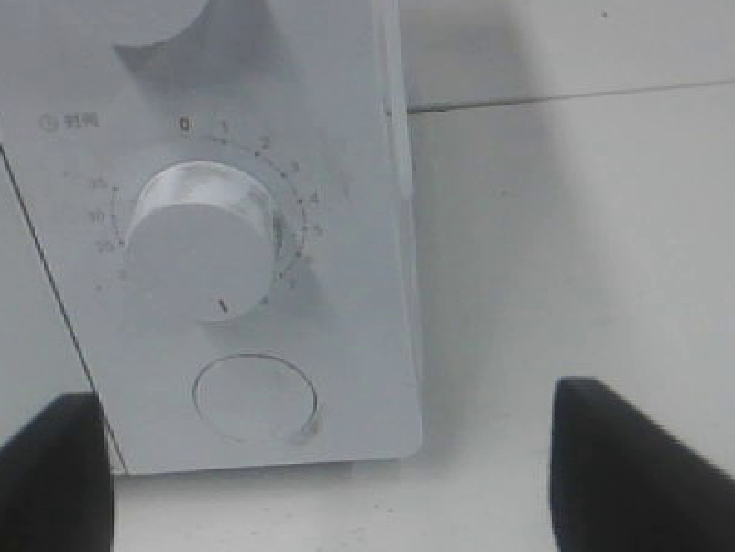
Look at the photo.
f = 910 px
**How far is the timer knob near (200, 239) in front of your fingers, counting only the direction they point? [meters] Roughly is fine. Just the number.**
0.09

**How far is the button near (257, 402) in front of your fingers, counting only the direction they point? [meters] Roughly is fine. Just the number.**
0.12

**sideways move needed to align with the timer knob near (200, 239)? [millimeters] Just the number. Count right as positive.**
-24

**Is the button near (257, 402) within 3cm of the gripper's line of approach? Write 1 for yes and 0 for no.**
0

